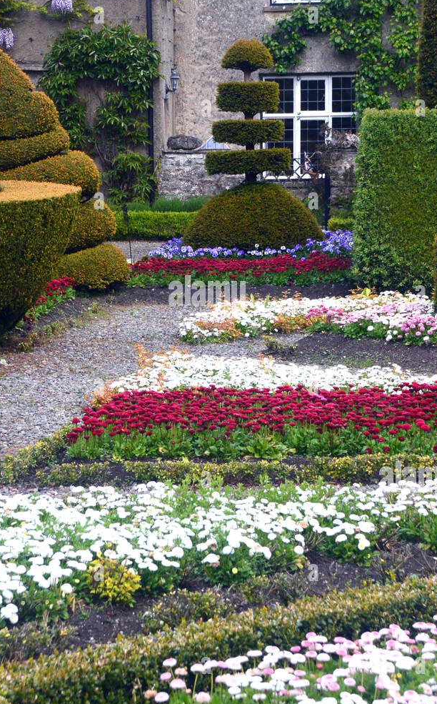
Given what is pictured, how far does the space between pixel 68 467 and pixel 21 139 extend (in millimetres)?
7238

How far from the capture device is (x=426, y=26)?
12.2 metres

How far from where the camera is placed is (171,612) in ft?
12.7

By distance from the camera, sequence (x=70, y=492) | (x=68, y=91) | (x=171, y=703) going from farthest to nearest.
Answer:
(x=68, y=91) → (x=70, y=492) → (x=171, y=703)

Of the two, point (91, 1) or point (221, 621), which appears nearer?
point (221, 621)

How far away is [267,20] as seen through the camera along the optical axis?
21036 millimetres

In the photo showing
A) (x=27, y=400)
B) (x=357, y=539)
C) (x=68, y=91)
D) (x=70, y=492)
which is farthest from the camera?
(x=68, y=91)

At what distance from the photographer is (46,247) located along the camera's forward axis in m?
9.37

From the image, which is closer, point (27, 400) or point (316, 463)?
point (316, 463)

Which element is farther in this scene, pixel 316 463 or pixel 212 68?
pixel 212 68

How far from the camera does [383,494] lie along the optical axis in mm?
5095

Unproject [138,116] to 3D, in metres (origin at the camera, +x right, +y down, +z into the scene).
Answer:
(-1.71, -5.00, 19.95)

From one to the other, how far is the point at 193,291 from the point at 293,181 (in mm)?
5995

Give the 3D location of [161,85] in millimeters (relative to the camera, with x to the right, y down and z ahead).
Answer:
(-1225, -5679, 19989)

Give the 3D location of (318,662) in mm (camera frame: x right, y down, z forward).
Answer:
(354, 1103, 3391)

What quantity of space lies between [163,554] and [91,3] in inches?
701

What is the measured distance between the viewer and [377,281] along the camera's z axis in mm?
12452

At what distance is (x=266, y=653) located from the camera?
349 centimetres

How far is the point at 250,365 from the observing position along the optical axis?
8557 mm

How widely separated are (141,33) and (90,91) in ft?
5.35

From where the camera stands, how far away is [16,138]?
467 inches

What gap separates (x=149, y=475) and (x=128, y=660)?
225 cm

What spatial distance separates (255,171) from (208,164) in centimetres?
82
